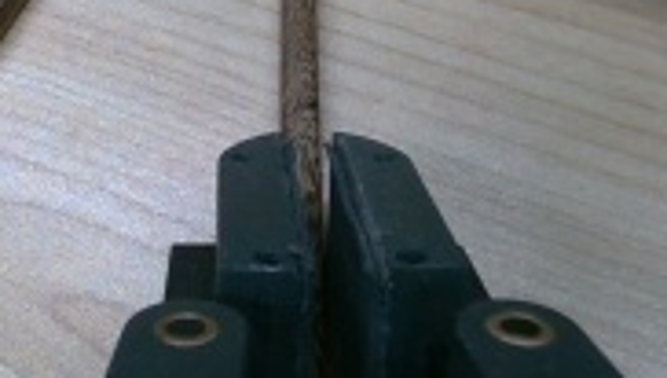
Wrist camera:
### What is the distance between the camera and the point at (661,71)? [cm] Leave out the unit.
12.7

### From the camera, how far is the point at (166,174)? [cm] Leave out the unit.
12.0

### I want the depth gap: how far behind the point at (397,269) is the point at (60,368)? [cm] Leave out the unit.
3.3

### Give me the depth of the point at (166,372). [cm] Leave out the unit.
6.5

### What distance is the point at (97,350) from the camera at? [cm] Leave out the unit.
10.9

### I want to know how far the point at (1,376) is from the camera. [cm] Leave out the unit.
10.8

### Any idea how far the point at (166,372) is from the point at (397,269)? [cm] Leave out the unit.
2.4

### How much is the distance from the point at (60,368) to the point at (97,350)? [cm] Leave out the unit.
0.6

